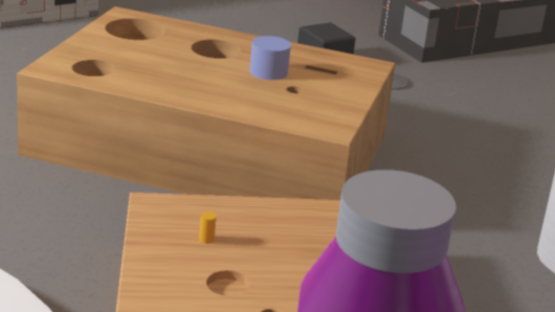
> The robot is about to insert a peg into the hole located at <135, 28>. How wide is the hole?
about 0.030 metres
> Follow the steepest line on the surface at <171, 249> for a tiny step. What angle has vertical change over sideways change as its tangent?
about 0°
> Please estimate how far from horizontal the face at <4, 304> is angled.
about 10°
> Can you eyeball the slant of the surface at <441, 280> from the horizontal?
about 64°
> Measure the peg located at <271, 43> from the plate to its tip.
about 0.015 metres
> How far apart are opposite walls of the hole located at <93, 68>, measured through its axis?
about 0.019 metres
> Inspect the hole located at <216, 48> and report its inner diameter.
about 0.025 metres
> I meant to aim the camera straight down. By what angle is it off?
about 62°
